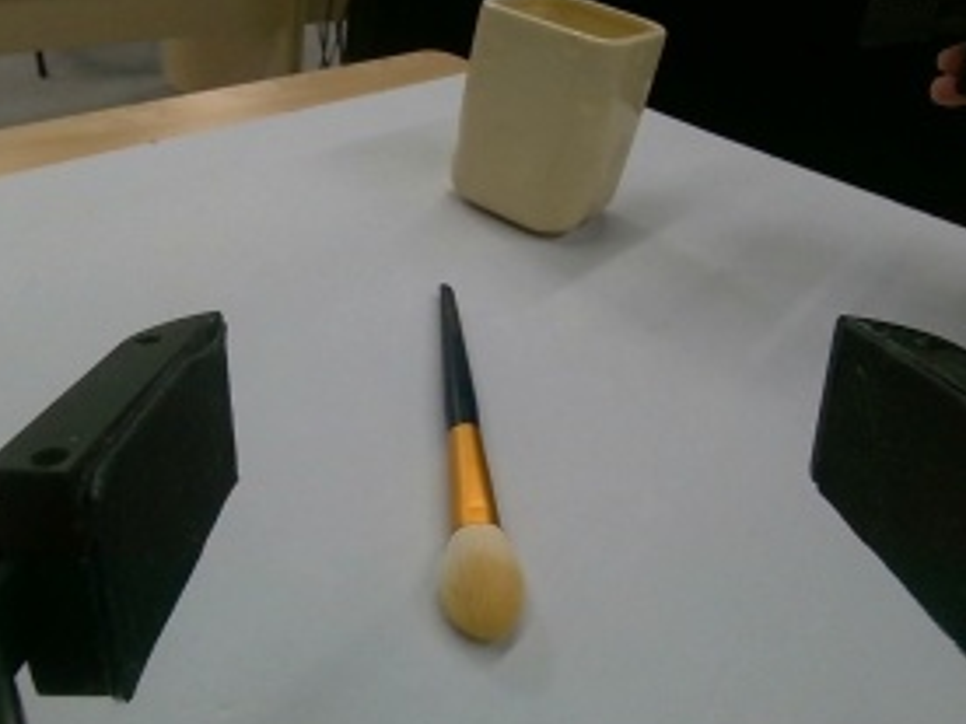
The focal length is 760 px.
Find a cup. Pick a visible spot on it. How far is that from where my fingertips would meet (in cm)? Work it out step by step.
Where the fingertips would meet: pixel (515, 363), depth ≈ 11.2 cm
Cup: pixel (565, 57), depth ≈ 36.9 cm
Forward = object depth − fingertip depth = 36.9 − 11.2 = 25.7 cm
Right of the fingertips ≈ 4.7 cm
Down from the fingertips ≈ -14.5 cm
Straight-line distance = √(forward² + right² + down²) = √(25.7² + 4.7² + (-14.5)²) = 29.9 cm
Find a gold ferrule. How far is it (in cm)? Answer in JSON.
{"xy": [470, 484], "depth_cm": 25.4}
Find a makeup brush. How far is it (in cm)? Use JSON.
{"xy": [481, 585], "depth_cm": 21.8}
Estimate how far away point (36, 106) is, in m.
2.000
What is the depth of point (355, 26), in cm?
149.4
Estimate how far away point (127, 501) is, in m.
0.068
